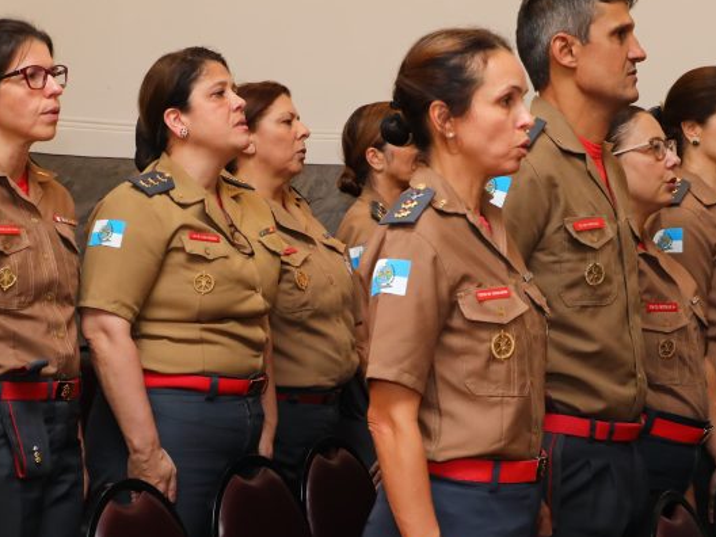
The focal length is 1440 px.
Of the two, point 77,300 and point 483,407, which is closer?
point 483,407

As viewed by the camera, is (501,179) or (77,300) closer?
(501,179)

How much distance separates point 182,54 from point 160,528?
4.37ft

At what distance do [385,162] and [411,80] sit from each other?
2.12 metres

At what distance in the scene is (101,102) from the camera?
5242 millimetres

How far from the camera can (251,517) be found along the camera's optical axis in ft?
8.77

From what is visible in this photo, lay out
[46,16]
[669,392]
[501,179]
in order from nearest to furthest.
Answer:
[501,179], [669,392], [46,16]

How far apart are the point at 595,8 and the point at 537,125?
0.93ft

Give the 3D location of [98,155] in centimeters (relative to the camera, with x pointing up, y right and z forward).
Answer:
(41, -94, 518)

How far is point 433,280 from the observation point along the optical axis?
2.18 meters

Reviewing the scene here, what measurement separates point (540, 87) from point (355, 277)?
138 centimetres

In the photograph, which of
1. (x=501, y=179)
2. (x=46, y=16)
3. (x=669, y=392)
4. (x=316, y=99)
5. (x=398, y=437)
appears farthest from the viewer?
(x=316, y=99)

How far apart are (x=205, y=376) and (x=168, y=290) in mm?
202

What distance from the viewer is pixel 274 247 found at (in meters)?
3.61

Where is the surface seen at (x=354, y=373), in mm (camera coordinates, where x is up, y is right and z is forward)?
(-291, -10, 4008)

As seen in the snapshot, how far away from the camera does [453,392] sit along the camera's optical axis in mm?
2213

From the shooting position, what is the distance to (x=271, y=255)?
3.56 m

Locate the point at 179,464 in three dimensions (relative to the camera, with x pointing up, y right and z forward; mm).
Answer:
(-421, -383, 3080)

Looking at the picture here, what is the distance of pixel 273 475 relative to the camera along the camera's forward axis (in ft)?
9.09

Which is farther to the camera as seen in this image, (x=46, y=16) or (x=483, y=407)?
(x=46, y=16)

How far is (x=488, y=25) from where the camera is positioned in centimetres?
664

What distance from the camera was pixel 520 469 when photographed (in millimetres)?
2241

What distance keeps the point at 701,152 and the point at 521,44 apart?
1.05 m
